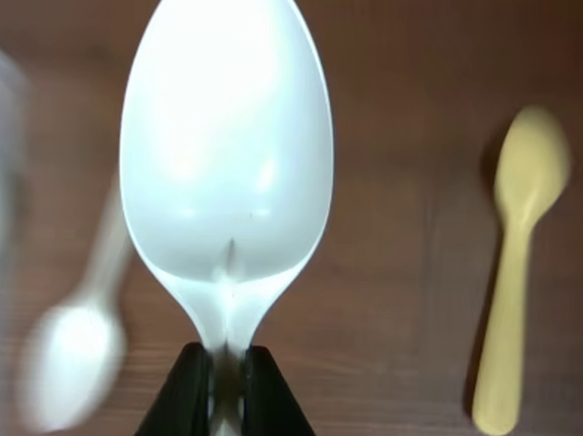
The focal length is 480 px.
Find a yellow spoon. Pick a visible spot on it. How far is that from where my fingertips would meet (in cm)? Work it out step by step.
Where the fingertips would meet: at (224, 366), depth ~ 9.5 cm
Yellow spoon: at (533, 157), depth ~ 22.3 cm
Ahead = object depth - fingertip depth = 22.3 - 9.5 = 12.8 cm
Right of the fingertips ~ 14.4 cm
Down from the fingertips ~ -5.0 cm
Straight-line distance = sqrt(ahead**2 + right**2 + down**2) = sqrt(12.8**2 + 14.4**2 + (-5.0)**2) = 19.9 cm
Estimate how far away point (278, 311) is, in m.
0.230
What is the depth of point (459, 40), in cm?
23.2
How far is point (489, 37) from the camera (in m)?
0.232
